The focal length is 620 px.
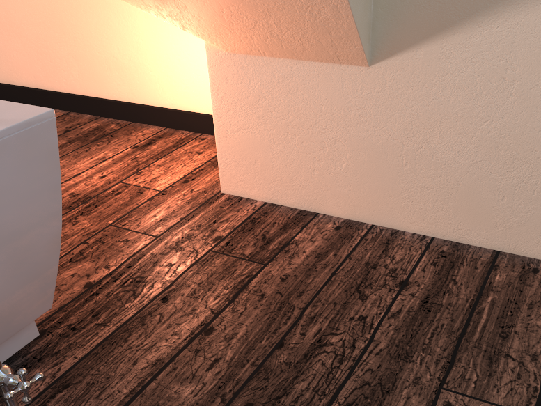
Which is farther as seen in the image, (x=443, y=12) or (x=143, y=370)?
(x=443, y=12)

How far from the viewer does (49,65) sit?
10.9ft

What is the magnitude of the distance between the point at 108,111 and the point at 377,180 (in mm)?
1728

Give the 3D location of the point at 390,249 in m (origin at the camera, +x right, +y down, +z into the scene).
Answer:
(0.39, 0.15, 1.99)

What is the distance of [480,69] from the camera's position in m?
1.71

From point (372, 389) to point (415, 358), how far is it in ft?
0.51

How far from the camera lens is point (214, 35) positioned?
2.02 m

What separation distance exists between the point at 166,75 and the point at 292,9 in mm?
1344

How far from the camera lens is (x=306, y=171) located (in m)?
2.16

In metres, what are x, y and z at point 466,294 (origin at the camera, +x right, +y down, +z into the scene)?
(0.57, 0.26, 1.76)

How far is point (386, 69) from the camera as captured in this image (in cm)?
184

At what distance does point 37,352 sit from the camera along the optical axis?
64.1 inches

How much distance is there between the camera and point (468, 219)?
195 centimetres

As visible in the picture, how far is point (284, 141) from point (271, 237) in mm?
340

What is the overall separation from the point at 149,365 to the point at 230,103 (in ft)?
3.25

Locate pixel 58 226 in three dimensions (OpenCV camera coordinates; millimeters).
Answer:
(-494, 56, 1457)

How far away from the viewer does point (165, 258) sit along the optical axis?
78.8 inches

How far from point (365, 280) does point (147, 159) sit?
1288 millimetres

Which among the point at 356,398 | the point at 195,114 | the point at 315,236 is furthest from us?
the point at 195,114

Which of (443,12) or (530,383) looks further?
(443,12)

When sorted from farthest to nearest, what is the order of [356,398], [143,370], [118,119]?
[118,119] → [143,370] → [356,398]

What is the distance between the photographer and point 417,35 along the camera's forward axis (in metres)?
1.75

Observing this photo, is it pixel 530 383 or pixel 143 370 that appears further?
pixel 143 370
